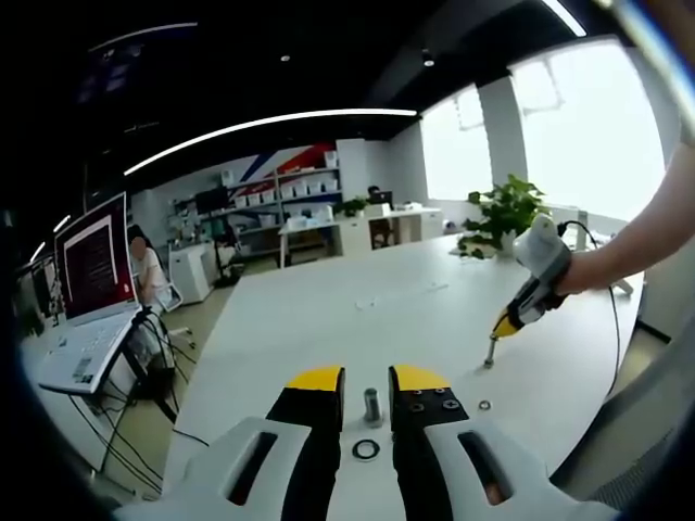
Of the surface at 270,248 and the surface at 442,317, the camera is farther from the surface at 270,248.
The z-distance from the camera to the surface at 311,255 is 436 centimetres.
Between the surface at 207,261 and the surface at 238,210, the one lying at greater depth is the surface at 238,210.
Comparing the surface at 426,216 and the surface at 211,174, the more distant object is the surface at 211,174.
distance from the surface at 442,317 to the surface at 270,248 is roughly 536 centimetres
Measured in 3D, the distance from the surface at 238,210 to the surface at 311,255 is 240 centimetres.
